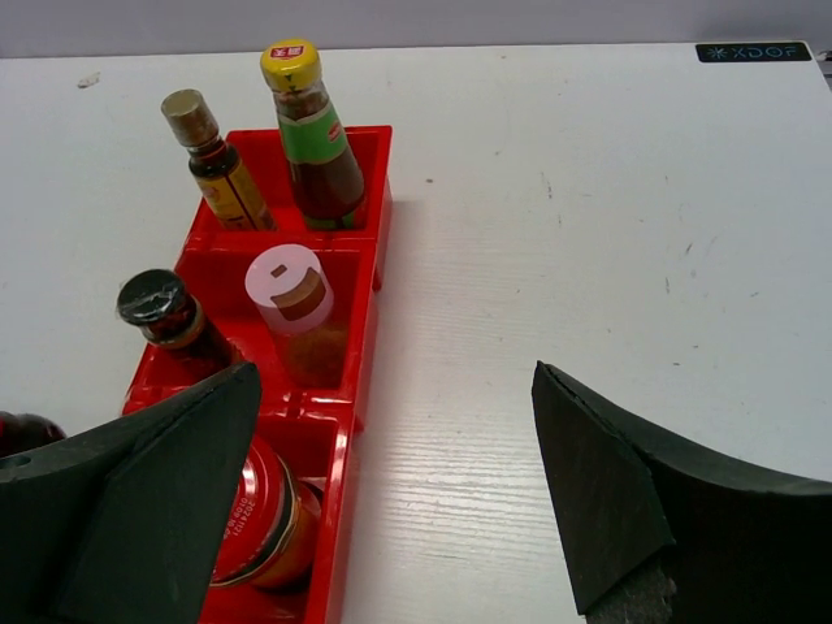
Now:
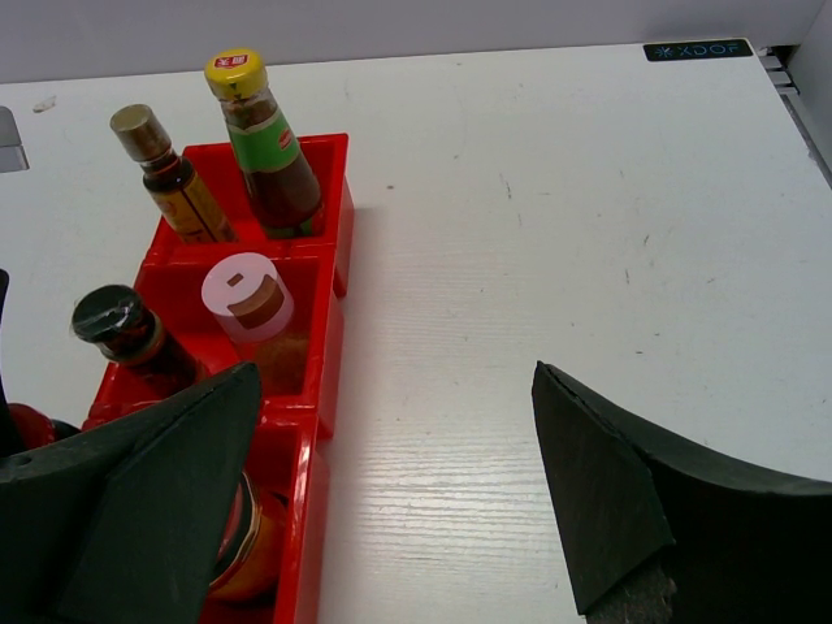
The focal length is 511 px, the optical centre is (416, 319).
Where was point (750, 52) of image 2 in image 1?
[809, 56]
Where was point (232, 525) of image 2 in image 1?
[275, 519]
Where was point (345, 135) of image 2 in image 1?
[389, 128]
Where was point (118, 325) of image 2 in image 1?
[162, 310]
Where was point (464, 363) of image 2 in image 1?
[498, 364]
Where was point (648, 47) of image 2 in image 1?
[700, 47]
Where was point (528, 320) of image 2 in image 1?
[564, 324]
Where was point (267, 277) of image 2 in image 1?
[310, 270]
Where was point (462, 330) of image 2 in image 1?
[496, 331]
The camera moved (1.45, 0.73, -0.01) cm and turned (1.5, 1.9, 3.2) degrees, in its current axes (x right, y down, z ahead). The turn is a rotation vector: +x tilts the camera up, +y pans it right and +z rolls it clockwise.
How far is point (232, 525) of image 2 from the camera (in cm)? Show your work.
In image 1: (275, 519)
Lens distortion: small
With the camera's turn undone = (275, 519) rotated by (-1.5, -1.9, -3.2) degrees = (267, 545)
Parallax in x = 267 - 232 = 35 px
Pixels from centre = 267 - 416 = -149 px
Depth = (focal length * move right - pixels from centre * move ahead) / parallax = (511 * 1.45 - (-149) * (-0.01)) / 35 = (740.95 - 1.49) / 35 = 739.46 / 35 = 21.1 cm
